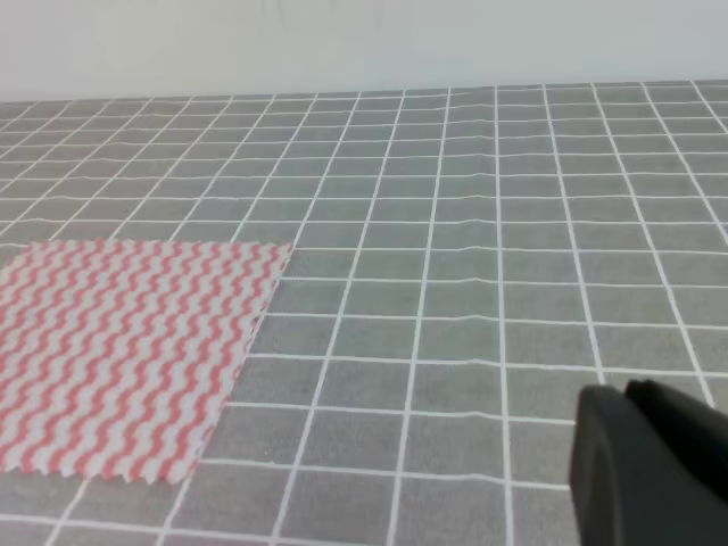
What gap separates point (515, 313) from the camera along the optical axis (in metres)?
0.393

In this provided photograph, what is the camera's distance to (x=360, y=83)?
26.99 inches

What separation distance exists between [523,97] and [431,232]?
267 mm

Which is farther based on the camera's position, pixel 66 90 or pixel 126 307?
pixel 66 90

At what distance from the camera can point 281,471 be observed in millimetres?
317

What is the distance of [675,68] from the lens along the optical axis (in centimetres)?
64.9

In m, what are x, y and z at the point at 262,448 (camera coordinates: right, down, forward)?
(-0.043, 0.075, 0.331)

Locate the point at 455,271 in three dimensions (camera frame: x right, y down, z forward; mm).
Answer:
(66, -13, 438)

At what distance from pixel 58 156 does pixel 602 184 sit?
0.494m

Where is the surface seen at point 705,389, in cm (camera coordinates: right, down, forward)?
(16.4, 4.5, 32.3)

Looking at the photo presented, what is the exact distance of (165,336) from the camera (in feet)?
1.326

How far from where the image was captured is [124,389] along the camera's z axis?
14.64 inches

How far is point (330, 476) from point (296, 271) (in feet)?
0.590

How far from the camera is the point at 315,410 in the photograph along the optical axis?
349 millimetres

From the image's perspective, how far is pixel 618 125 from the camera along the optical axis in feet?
1.944

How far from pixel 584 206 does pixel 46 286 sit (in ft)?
1.220

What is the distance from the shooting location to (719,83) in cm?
64.1

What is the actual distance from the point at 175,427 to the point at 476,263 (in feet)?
0.694

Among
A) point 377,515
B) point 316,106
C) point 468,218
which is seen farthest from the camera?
point 316,106

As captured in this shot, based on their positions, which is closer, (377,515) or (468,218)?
(377,515)

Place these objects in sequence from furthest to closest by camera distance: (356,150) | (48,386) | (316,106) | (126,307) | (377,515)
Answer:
(316,106) → (356,150) → (126,307) → (48,386) → (377,515)

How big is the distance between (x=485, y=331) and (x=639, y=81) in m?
0.407

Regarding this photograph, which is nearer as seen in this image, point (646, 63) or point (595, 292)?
point (595, 292)
